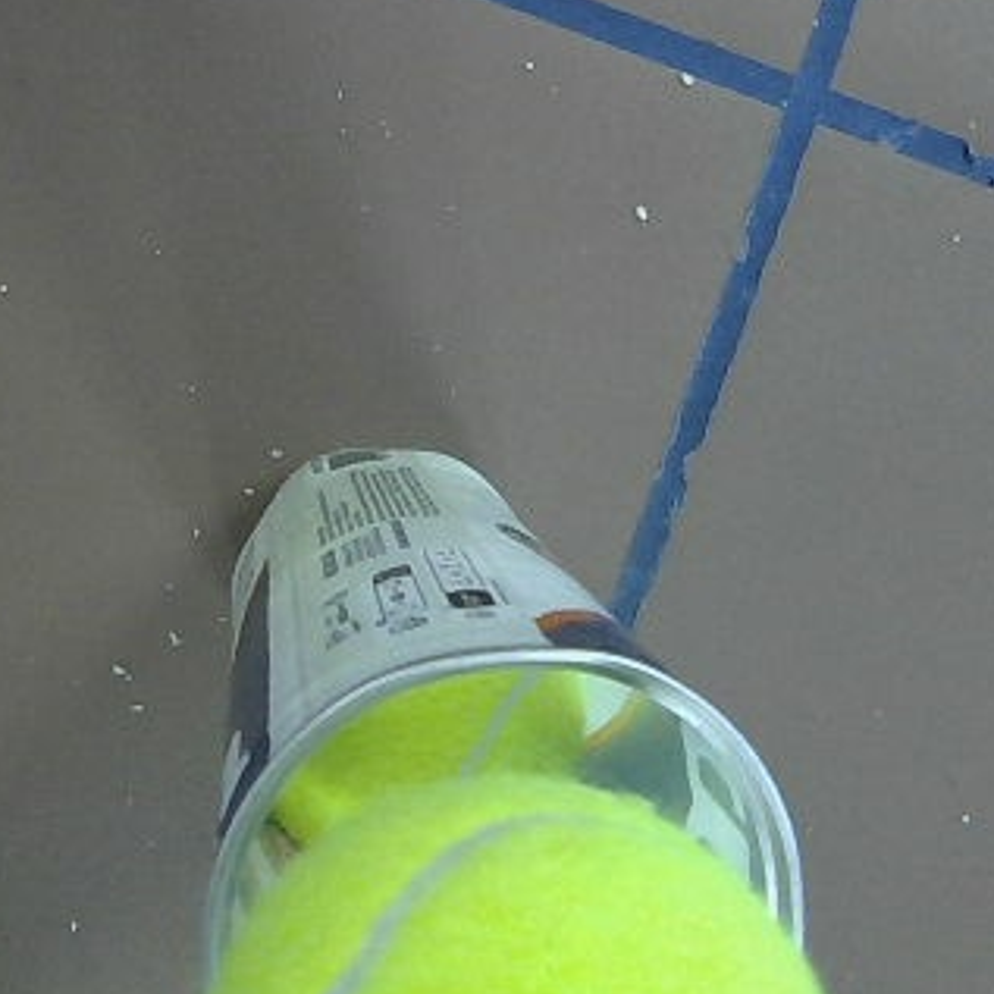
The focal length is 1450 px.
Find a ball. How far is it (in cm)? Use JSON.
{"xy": [497, 914], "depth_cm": 14.8}
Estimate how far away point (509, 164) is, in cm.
39.1
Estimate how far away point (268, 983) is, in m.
0.153
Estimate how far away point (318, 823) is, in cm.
19.2
